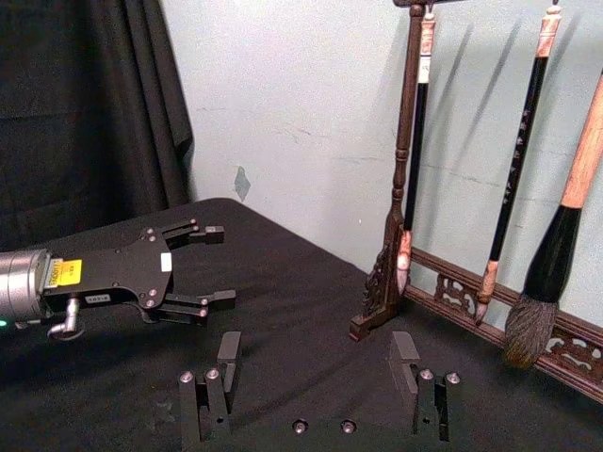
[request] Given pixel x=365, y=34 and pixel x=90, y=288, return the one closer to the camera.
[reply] Pixel x=90, y=288.
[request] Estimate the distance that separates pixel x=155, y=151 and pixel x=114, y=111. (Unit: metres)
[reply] ~0.124m.
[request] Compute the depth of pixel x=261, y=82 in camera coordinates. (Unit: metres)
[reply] ~0.617m.
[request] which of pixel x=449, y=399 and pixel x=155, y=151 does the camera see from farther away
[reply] Pixel x=155, y=151.
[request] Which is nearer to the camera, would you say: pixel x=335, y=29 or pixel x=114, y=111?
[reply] Pixel x=335, y=29.
